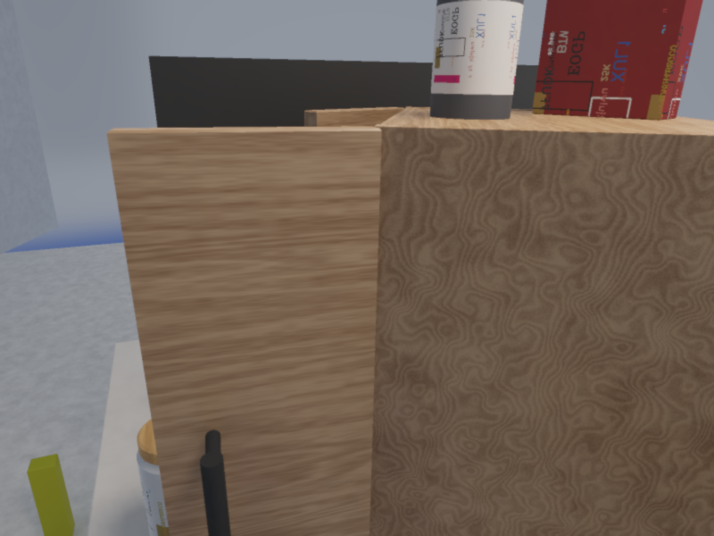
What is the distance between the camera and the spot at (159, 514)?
0.420m
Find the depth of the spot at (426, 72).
0.738m
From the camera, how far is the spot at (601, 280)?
0.247m
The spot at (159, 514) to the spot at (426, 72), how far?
0.655m
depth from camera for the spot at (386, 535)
0.327m
